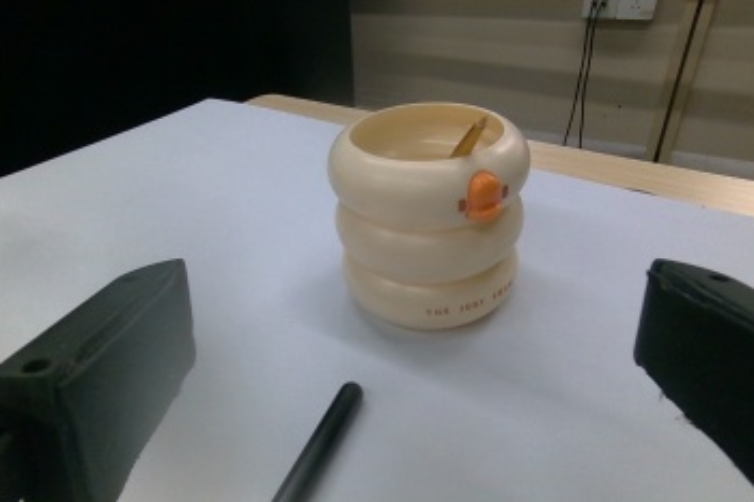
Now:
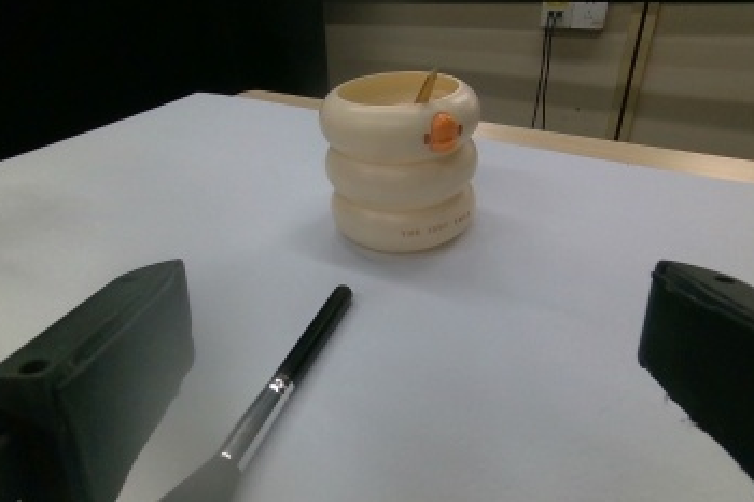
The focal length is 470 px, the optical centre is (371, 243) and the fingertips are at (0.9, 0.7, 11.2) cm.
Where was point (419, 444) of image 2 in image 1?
out of view
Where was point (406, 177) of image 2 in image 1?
[434, 246]
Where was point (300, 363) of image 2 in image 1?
[304, 484]
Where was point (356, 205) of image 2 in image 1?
[373, 273]
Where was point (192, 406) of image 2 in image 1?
out of view
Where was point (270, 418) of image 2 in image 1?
out of view
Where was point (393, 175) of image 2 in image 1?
[418, 243]
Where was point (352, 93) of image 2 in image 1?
[371, 136]
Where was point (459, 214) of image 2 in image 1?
[499, 286]
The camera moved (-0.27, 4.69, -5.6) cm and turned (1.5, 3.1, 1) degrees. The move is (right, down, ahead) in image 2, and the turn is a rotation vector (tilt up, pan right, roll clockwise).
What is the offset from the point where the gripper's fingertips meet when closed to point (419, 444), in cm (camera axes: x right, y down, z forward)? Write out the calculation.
Same point in image 1: out of view, so can't triangulate
Depth ≈ 19.6 cm
Right of the camera = (x − centre x) × depth ÷ focal length = (419 − 371) × 19.6 ÷ 470 = 2.0 cm
Down from the camera = (y − centre y) × depth ÷ focal length = (444 − 243) × 19.6 ÷ 470 = 8.4 cm
From the fingertips = (right, down, depth) − fingertips = (2.0, 8.4, 19.6) − (0.9, 0.7, 11.2) = (1.1, 7.7, 8.4) cm
Is that point where the fingertips would close? no
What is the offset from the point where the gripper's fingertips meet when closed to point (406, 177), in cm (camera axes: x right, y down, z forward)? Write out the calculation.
Same point in image 1: (434, 246)
Lens distortion: small
Corrected for the turn = (434, 246) rotated by (-1.5, -3.1, -1) degrees = (408, 257)
Parallax in y = 257 − 177 = 80 px
Pixels from centre = 257 − 243 = 14 px
Depth = (focal length × move down − pixels from centre × move ahead) ÷ parallax = (470 × 4.69 − 14 × (-5.6)) ÷ 80 = (2204.3 − (-78.4)) ÷ 80 = 2282.7 ÷ 80 = 28.5 cm
Right of the camera = (x − centre x) × depth ÷ focal length = (406 − 371) × 28.5 ÷ 470 = 2.1 cm
Down from the camera = (y − centre y) × depth ÷ focal length = (177 − 243) × 28.5 ÷ 470 = -4.0 cm
From the fingertips = (right, down, depth) − fingertips = (2.1, -4.0, 28.5) − (0.9, 0.7, 11.2) = (1.2, -4.7, 17.3) cm
Is that point where the fingertips would close? no
